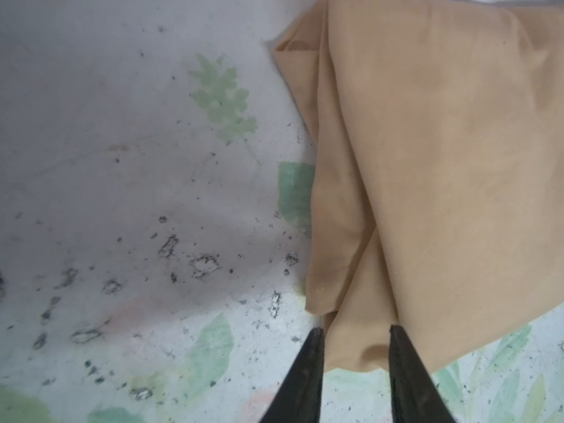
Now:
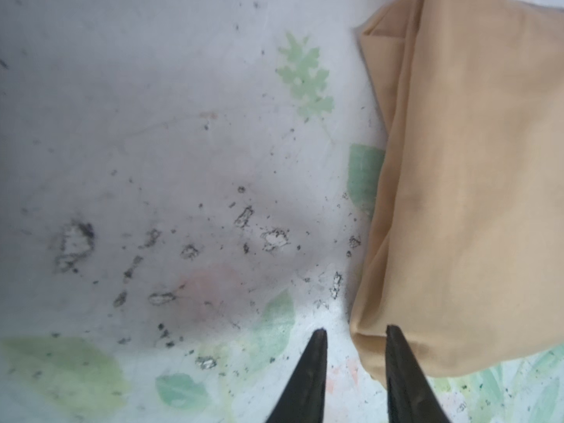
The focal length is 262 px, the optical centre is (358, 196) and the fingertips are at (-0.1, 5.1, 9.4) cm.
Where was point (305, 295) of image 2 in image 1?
[242, 317]
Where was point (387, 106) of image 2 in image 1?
[311, 121]
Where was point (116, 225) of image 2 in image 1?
[28, 268]
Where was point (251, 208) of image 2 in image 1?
[175, 236]
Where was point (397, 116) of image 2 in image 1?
[321, 129]
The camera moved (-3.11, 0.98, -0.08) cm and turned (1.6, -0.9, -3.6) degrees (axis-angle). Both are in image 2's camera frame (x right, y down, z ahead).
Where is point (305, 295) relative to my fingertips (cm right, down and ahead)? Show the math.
Same point in image 1: (242, 317)
Lens distortion: small
With the camera's turn undone = (242, 317) rotated by (-1.6, 0.9, 3.6) degrees = (238, 318)
Disparity in x = 238 - 305 = -67 px
Pixels from centre = 238 - 358 = -120 px
Depth = (focal length × move right - pixels from centre × move ahead) / disparity = (262 × (-3.11) - (-120) × (-0.08)) / (-67) = (-814.82 - 9.6) / (-67) = -824.42 / (-67) = 12.3 cm
Right of the camera ≈ -2.5 cm
Down from the camera ≈ 4.4 cm
Offset = (right, down, depth) - fingertips = (-2.5, 4.4, 12.3) - (-0.1, 5.1, 9.4) = (-2.4, -0.7, 2.9) cm
Between the fingers? no
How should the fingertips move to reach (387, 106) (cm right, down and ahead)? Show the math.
Same point in image 1: (311, 121)
Lens distortion: small
With the camera's turn undone = (311, 121) rotated by (-1.6, 0.9, 3.6) degrees = (320, 126)
Disparity in x = 320 - 387 = -67 px
Pixels from centre = 320 - 358 = -38 px
Depth = (focal length × move right - pixels from centre × move ahead) / disparity = (262 × (-3.11) - (-38) × (-0.08)) / (-67) = (-814.82 - 3.04) / (-67) = -817.86 / (-67) = 12.2 cm
Right of the camera ≈ 1.4 cm
Down from the camera ≈ -3.9 cm
Offset = (right, down, depth) - fingertips = (1.4, -3.9, 12.2) - (-0.1, 5.1, 9.4) = (1.5, -9.0, 2.8) cm
Between the fingers? no
